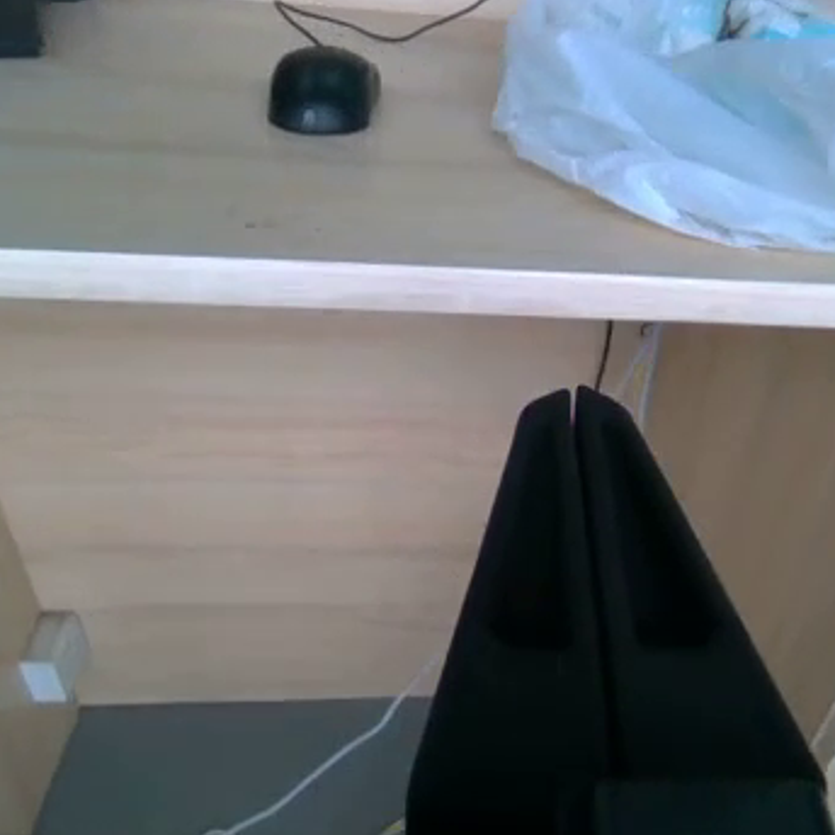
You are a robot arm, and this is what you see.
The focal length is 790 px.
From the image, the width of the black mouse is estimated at 5.3 cm.
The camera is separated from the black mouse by 39.3 cm.
